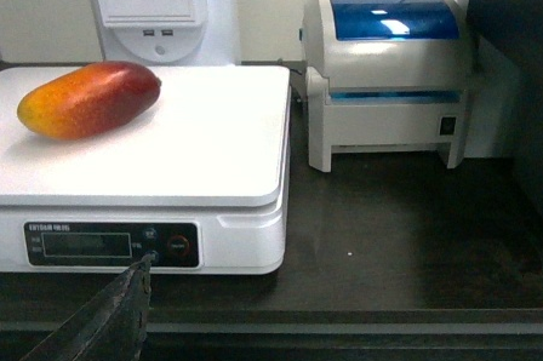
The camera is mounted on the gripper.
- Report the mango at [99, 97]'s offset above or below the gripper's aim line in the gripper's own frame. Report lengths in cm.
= down: 8.4
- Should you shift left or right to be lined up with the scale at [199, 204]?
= left
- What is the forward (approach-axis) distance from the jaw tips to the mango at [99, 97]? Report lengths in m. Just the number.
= 0.304
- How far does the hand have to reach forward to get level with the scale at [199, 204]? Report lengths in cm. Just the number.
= 21.6
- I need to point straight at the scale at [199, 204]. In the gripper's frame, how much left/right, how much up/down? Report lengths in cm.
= left: 8.3; down: 13.0
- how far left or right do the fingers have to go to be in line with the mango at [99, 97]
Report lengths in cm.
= left: 17.8
